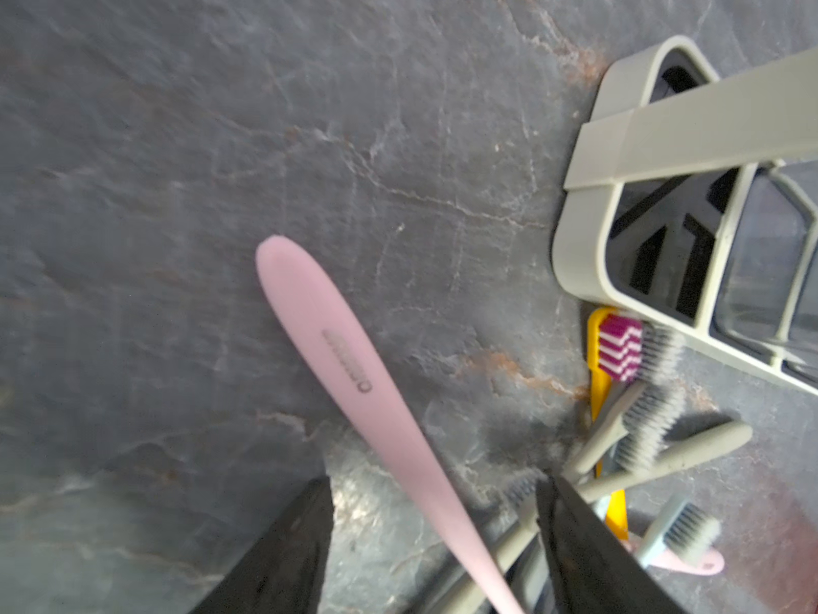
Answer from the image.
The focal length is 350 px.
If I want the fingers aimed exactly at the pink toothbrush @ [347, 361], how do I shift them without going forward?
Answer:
0.8 in to the left, 1.4 in up
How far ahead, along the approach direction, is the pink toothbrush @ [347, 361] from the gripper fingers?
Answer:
0.4 in
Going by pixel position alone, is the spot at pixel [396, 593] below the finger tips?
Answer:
yes
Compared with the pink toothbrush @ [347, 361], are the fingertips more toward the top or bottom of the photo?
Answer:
bottom
